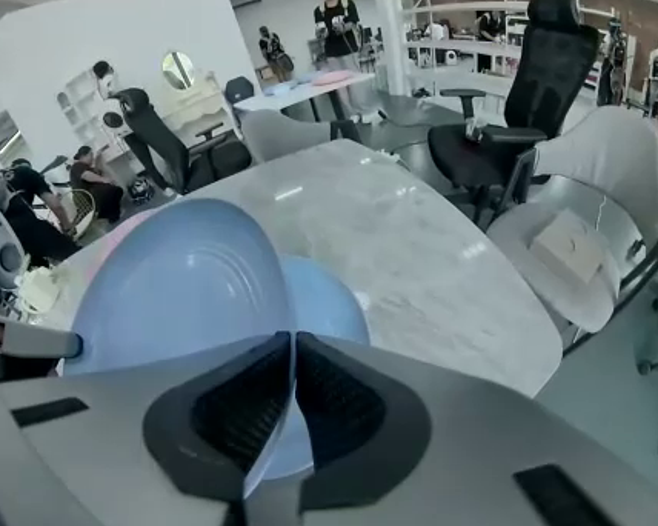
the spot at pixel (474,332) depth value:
24.0 cm
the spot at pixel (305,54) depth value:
427.1 cm
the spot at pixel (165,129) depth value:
119.0 cm
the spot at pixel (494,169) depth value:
82.1 cm
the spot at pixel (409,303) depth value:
27.5 cm
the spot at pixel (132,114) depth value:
88.0 cm
